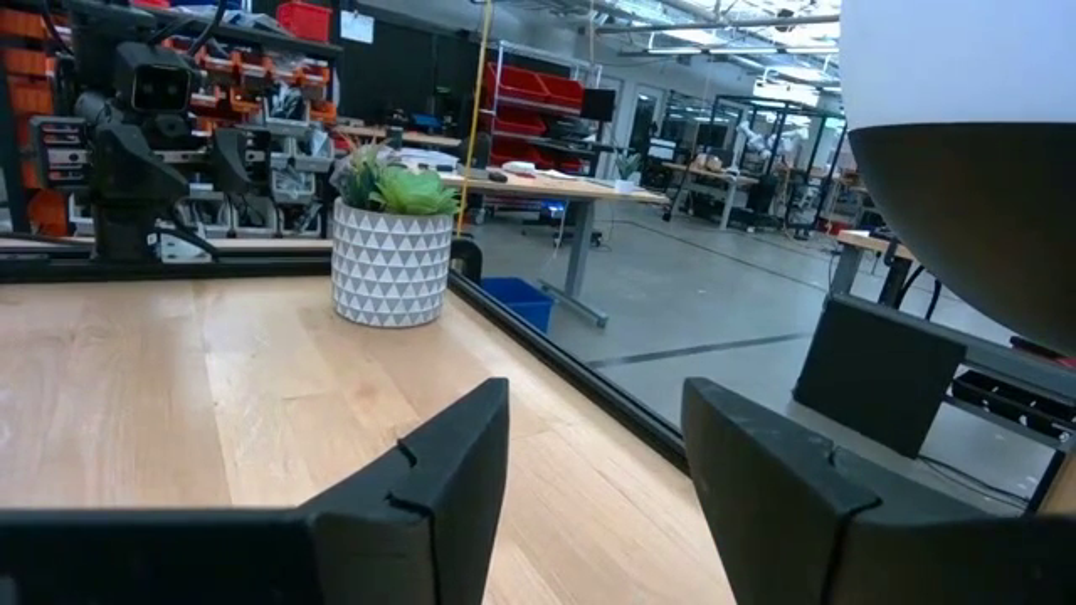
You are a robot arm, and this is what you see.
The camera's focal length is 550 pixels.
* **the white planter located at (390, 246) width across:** 12.4 cm
